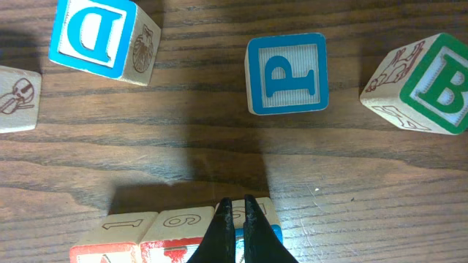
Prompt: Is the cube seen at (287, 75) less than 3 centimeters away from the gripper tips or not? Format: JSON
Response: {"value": false}

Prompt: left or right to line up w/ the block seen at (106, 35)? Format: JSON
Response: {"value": "left"}

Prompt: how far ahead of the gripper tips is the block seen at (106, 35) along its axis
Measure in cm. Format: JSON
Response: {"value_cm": 2.5}

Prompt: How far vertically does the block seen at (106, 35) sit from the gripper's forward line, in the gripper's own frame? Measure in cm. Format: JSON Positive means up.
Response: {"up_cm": 6.7}

